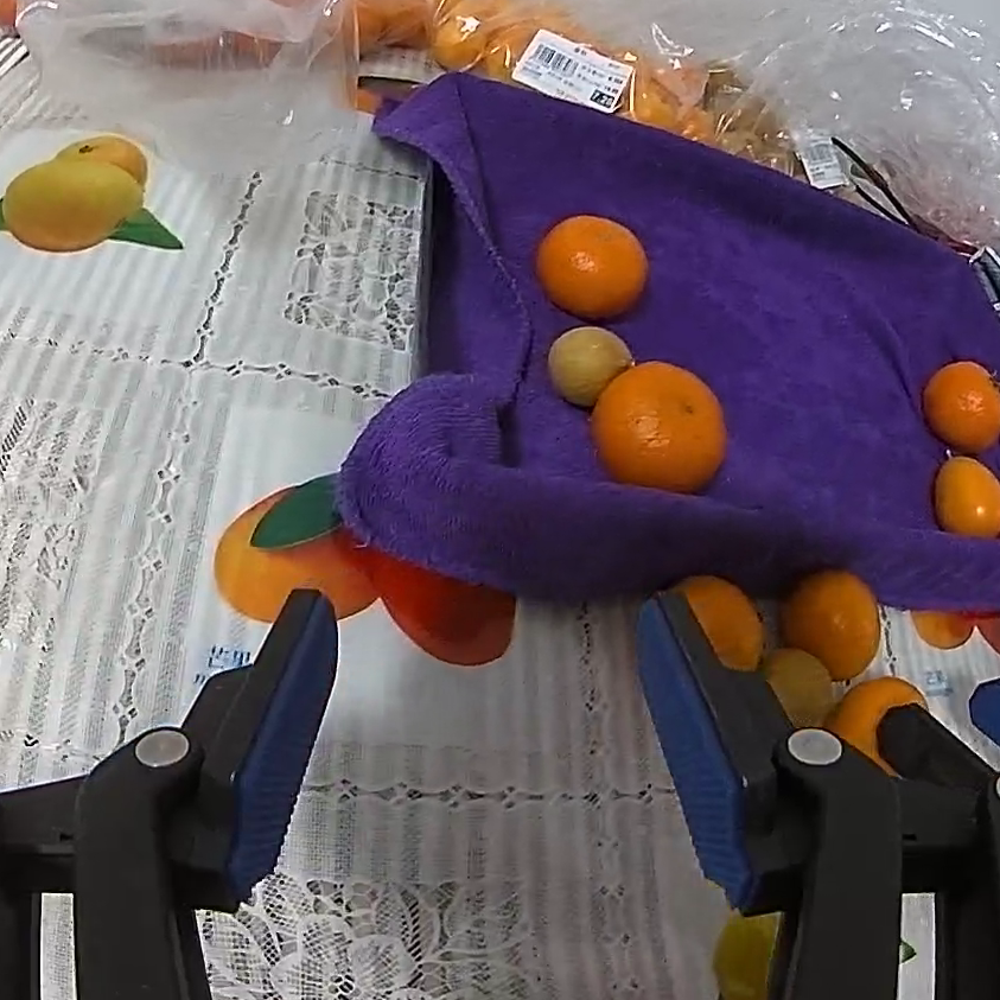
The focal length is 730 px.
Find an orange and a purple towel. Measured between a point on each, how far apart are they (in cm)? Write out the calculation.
Orange: pixel (654, 419), depth: about 20.1 cm
Purple towel: pixel (819, 318), depth: about 32.1 cm
Gap in the image plane: about 12.3 cm
Depth gap = 32.1 - 20.1 = 12.0 cm
Distance = sqrt(gap in the image plane^2 + depth gap^2) = sqrt(12.3^2 + 12.0^2) = 17.2 cm
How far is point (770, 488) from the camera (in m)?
0.25
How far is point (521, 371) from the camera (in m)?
0.23
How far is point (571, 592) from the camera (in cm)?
19.4
